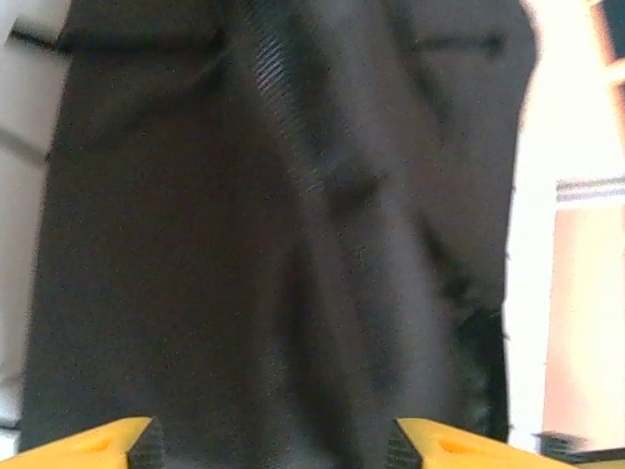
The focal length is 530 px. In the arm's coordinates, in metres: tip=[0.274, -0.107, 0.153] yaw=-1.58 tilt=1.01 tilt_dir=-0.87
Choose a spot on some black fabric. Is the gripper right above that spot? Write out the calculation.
Black fabric: pixel (187, 300)
Going straight down, the gripper lands at: (26, 393)
Gap right in the picture ≈ 0.032 m
Gap up in the picture ≈ 0.027 m
Picture right, in the arm's axes = (cos(yaw), sin(yaw)) = (cos(-1.58), sin(-1.58)) = (-0.009, -1.000)
Picture up, in the arm's axes = (-sin(yaw), cos(yaw)) = (1.000, -0.009)
Move = gap right × picture right + gap up × picture up = 0.032 × (-0.009, -1.000) + 0.027 × (1.000, -0.009) = (0.027, -0.032) m
Goal = tip + move = (0.274, -0.107) + (0.027, -0.032) = (0.301, -0.139) m
Length of the move = √(0.027² + (-0.032)²) = 0.042 m
Lined up (within 0.02 m)? 0.042 ≥ 0.02, so no
